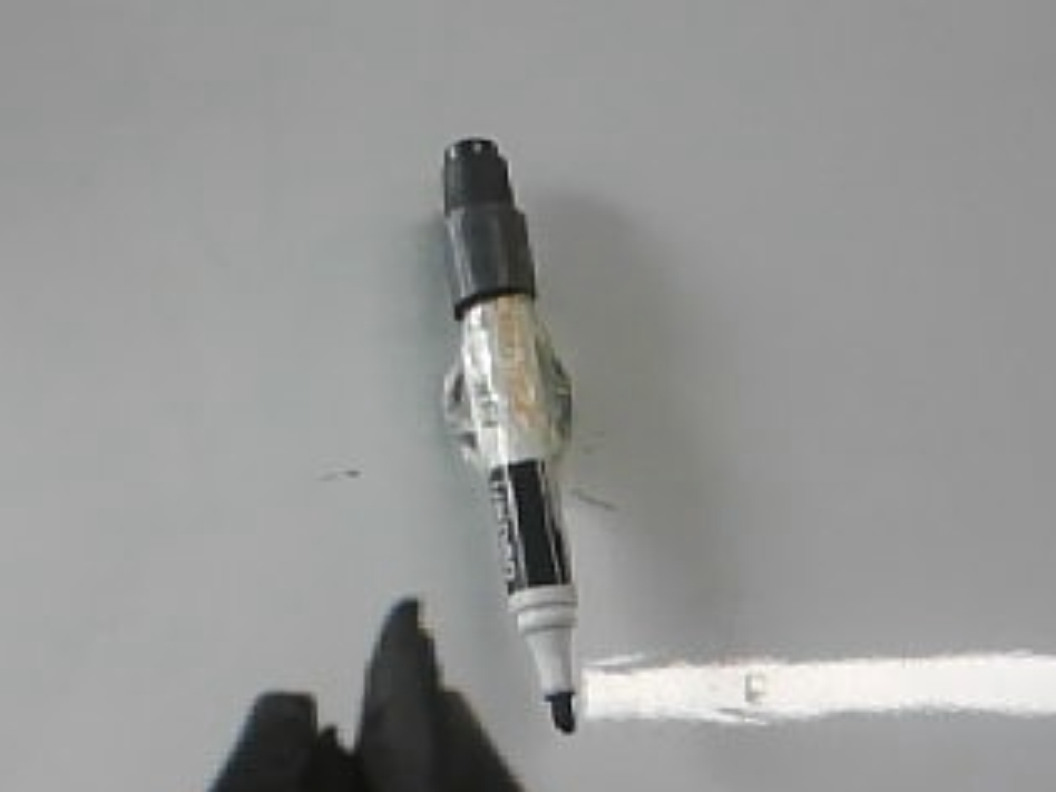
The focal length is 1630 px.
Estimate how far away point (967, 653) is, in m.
0.37
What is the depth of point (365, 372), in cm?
39.1
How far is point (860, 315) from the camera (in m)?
0.39
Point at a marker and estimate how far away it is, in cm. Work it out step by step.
Location: (509, 392)
Opposite edges: (500, 154), (515, 625)
Size in pixels = sqrt((515 - 500)^2 + (625 - 154)^2) = 471 px
Physical size ≈ 11.1 cm
Depth = focal length * physical size / size in pixels = 1630 * 11.1 / 471 = 38.4 cm
